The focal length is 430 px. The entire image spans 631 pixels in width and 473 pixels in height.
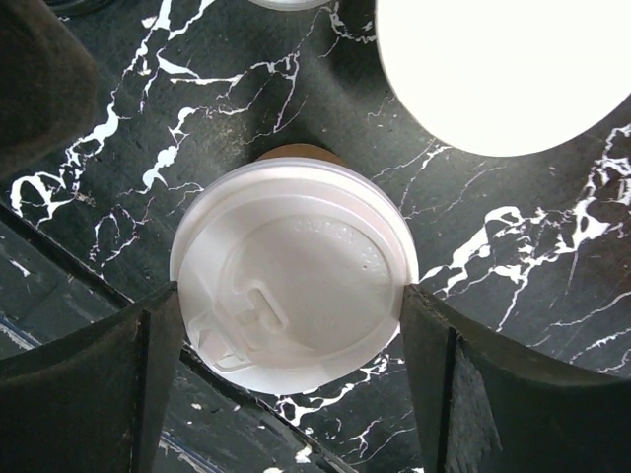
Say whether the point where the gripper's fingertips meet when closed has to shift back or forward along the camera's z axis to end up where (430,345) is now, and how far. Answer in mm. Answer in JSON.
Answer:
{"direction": "back", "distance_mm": 41}

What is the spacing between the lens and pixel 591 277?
267 millimetres

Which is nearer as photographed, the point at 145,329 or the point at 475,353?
the point at 475,353

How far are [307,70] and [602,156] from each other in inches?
6.66

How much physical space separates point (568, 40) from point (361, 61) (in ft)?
0.35

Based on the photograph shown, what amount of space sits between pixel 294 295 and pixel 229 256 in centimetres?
2.5

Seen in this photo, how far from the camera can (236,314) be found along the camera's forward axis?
0.14 m

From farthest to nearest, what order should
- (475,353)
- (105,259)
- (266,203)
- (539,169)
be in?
1. (105,259)
2. (539,169)
3. (266,203)
4. (475,353)

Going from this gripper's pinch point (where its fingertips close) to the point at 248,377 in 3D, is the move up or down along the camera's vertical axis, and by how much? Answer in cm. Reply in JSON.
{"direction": "down", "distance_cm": 3.1}

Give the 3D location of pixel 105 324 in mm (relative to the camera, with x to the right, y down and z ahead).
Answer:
(-50, 21, 102)

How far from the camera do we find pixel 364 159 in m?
0.23

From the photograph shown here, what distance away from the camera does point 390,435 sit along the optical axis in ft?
1.06

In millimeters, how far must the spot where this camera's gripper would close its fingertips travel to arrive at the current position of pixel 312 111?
113

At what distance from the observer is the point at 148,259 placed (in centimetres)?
26.0

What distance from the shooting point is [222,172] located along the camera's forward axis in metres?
0.24

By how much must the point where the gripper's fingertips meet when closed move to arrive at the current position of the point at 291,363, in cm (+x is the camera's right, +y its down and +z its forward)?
(-0.1, 2.6, 0.2)

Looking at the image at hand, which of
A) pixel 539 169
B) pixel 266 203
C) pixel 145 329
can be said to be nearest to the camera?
pixel 145 329

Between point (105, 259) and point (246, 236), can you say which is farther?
point (105, 259)

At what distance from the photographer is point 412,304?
0.416 ft

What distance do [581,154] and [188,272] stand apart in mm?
218

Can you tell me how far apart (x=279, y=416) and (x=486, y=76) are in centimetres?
27.4

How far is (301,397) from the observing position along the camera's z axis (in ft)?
1.00

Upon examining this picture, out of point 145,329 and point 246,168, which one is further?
point 246,168

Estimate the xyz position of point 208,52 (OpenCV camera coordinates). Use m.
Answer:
(-0.053, -0.091, 0.212)

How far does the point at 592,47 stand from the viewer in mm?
127

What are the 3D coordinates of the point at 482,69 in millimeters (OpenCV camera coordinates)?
(51, -51, 129)

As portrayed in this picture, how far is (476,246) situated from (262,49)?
0.17m
